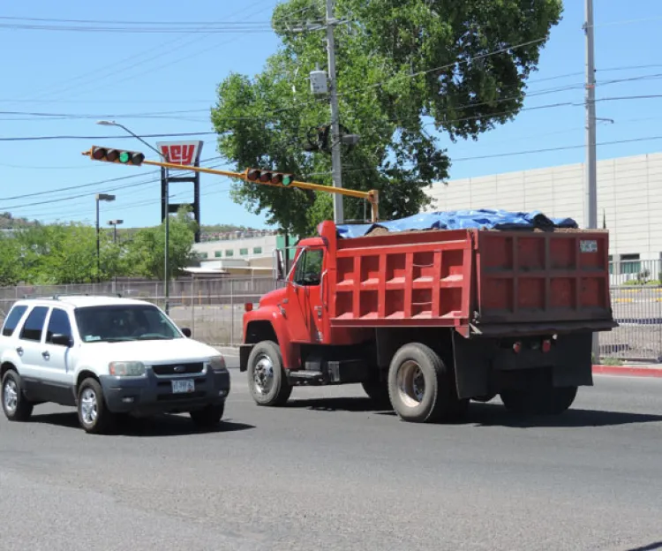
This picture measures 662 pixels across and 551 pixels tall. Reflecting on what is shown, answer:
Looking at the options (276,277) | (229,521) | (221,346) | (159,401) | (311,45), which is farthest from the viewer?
(311,45)

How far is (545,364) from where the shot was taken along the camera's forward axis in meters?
14.2

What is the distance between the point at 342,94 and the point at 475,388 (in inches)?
1369

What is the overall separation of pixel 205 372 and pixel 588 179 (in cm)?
1592

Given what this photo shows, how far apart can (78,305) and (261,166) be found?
3811 centimetres

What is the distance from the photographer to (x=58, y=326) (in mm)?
14609

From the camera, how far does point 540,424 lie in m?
13.8

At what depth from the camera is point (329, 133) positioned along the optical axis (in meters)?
39.0

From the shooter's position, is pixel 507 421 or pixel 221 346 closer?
pixel 507 421

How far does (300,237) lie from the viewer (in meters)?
56.4

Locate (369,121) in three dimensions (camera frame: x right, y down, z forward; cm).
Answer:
(171, -685, 4656)

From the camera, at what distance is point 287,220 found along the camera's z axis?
54.3 metres

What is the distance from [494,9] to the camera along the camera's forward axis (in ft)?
155

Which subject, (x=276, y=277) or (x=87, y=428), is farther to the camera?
(x=276, y=277)

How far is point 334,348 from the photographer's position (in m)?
16.1

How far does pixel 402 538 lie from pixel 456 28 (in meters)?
43.3

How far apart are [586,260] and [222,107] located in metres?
39.2

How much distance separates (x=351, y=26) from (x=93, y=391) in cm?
3939

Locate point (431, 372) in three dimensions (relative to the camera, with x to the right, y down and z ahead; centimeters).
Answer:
(132, 128, 1380)

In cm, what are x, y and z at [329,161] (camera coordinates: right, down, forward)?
(-6, -538, 4928)

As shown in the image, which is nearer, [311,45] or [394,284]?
[394,284]

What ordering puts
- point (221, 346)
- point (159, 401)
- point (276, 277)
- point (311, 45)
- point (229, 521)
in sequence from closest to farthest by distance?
1. point (229, 521)
2. point (159, 401)
3. point (276, 277)
4. point (221, 346)
5. point (311, 45)

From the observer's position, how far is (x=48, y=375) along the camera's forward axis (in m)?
14.4
